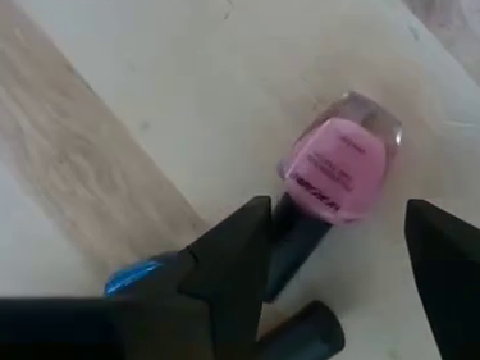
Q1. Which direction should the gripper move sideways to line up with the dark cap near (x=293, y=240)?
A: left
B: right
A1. A: left

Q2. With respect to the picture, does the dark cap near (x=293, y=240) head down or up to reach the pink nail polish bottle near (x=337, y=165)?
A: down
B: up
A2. B: up

